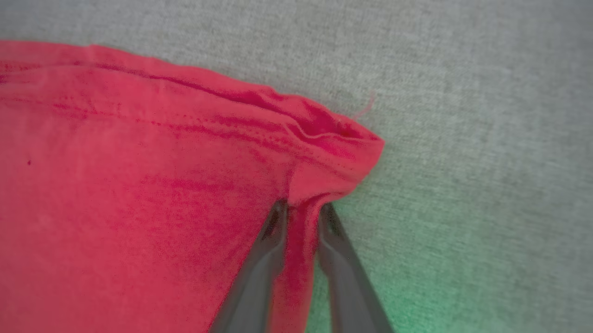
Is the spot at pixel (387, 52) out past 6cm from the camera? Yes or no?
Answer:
yes
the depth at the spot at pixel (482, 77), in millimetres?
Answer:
89
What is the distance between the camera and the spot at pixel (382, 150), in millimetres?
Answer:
89
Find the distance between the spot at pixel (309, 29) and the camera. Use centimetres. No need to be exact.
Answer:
10
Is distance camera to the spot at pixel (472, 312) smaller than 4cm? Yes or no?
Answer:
no
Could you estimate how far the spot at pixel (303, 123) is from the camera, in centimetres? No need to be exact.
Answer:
9
